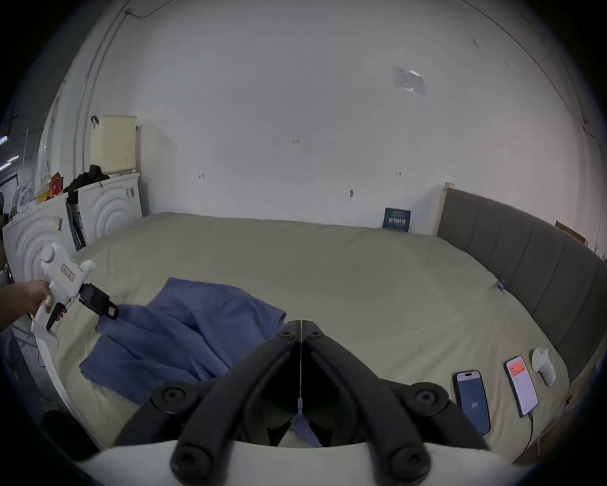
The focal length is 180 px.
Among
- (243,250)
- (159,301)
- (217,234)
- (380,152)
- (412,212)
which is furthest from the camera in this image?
(412,212)

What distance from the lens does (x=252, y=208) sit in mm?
1099

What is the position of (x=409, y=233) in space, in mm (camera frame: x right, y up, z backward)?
(639, 55, -979)

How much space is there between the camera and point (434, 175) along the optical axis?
890 mm

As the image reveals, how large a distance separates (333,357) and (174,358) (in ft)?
1.05

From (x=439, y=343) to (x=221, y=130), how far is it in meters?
1.37

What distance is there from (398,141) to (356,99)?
1.117ft

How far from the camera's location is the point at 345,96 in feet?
2.59

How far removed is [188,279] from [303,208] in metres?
0.76

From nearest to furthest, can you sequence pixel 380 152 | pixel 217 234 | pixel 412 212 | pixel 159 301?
pixel 159 301, pixel 217 234, pixel 380 152, pixel 412 212

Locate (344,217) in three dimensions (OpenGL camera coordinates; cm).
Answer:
(24.7, 15.1, -106.4)

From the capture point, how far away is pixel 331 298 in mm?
429

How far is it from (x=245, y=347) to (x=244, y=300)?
4.88 inches

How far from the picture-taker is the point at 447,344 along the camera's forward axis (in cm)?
26.6

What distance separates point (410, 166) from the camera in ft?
2.95

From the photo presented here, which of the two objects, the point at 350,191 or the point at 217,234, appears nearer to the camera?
the point at 217,234

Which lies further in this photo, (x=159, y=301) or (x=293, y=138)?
(x=293, y=138)

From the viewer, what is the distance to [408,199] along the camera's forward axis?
0.97 meters

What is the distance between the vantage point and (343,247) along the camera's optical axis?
2.355ft

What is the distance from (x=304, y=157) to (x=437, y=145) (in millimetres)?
835

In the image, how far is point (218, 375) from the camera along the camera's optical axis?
0.22 meters

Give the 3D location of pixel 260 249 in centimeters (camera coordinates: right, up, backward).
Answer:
(-16.1, -2.4, -67.0)

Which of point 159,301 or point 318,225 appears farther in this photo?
point 318,225
